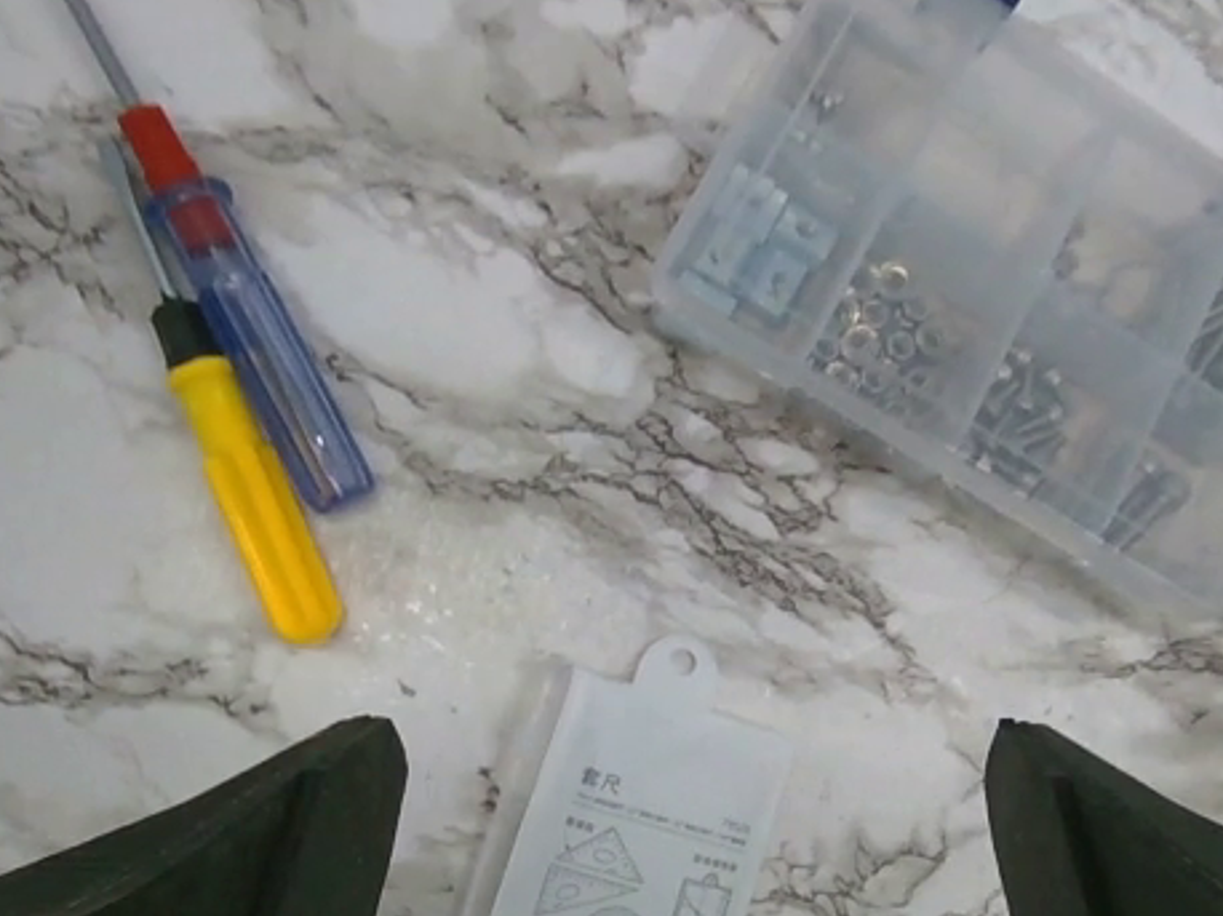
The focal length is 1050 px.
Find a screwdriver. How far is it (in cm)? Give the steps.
Pixel: (193, 214)
Edges: (173, 244), (234, 211)
Size in pixels = sqrt((234 - 173)^2 + (244 - 211)^2) = 69 px
Actual size ≈ 1.9 cm
Distance from the camera = focal length * actual size / size in pixels = 1050 * 1.9 / 69 = 28.9 cm
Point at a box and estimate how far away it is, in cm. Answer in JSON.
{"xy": [941, 233], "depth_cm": 33.9}
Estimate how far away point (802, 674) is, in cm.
33.1
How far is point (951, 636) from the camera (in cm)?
34.3
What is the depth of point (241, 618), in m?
0.295
